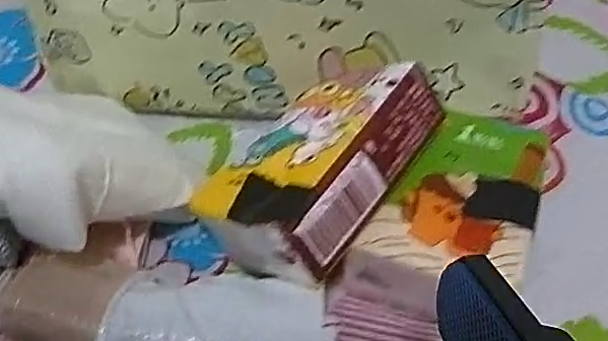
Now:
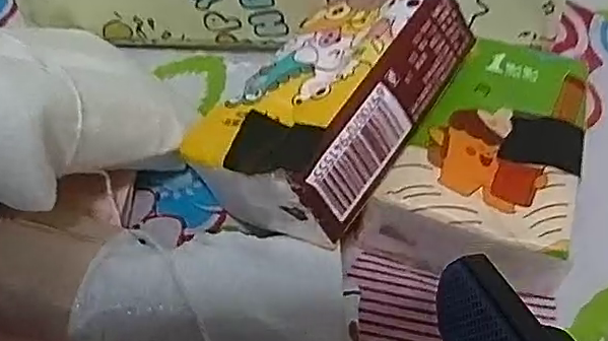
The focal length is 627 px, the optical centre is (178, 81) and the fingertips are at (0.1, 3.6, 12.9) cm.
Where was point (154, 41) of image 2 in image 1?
[169, 108]
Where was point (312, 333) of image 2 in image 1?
out of view
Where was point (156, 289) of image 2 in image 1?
[168, 318]
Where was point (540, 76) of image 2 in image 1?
[504, 145]
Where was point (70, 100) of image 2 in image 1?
[99, 160]
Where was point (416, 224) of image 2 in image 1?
[388, 269]
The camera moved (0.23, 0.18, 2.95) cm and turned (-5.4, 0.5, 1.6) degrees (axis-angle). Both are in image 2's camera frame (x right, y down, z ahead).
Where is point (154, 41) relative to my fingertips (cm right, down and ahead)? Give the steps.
In image 1: (169, 108)
Lens distortion: small
With the camera's turn undone = (169, 108) rotated by (5.4, -0.5, -1.6) degrees = (163, 49)
Shift in x = 163 - 154 = 9 px, too small to triangulate
Depth by eye ≈ 22.5 cm
Right of the camera = (x - centre x) · depth / focal length = (154 - 178) · 22.5 / 627 = -0.9 cm
Down from the camera = (y - centre y) · depth / focal length = (41 - 81) · 22.5 / 627 = -1.4 cm
Offset = (right, down, depth) - fingertips = (-0.9, -1.4, 22.5) - (0.1, 3.6, 12.9) = (-1.0, -5.0, 9.6) cm
Between the fingers? no
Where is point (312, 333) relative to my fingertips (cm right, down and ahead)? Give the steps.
In image 1: out of view, so can't triangulate
Depth by eye ≈ 12.0 cm
Right of the camera ≈ 2.8 cm
Down from the camera ≈ 5.2 cm
Offset = (right, down, depth) - fingertips = (2.8, 5.2, 12.0) - (0.1, 3.6, 12.9) = (2.7, 1.6, -0.9) cm
Between the fingers? maybe
